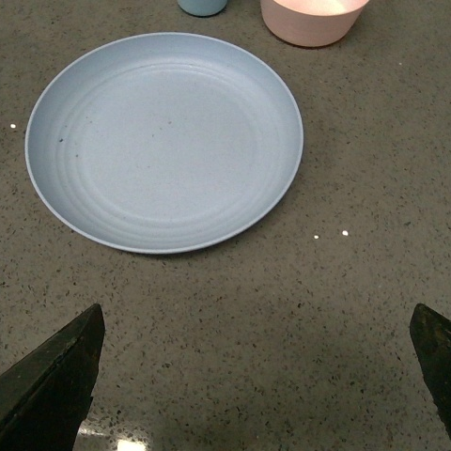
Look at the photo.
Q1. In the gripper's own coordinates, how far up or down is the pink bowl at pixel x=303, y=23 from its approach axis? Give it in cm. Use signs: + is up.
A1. 6.3

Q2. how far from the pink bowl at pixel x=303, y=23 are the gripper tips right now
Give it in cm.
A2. 35.0

